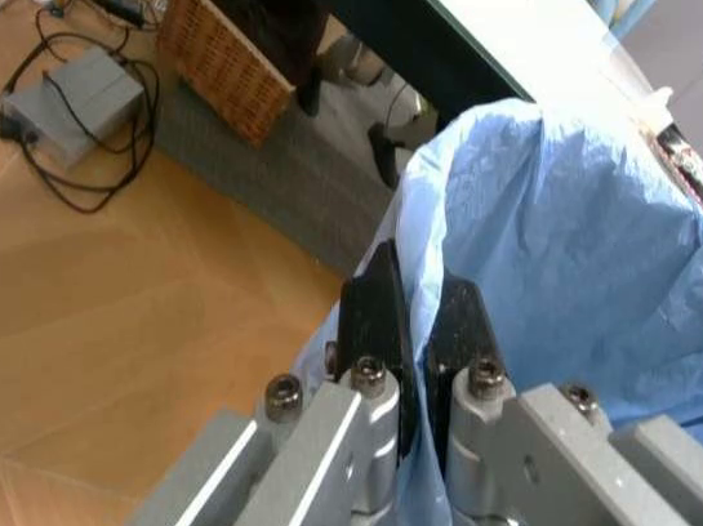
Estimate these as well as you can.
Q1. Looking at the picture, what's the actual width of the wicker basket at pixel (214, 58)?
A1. 17 centimetres

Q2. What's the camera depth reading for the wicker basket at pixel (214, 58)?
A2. 93 centimetres

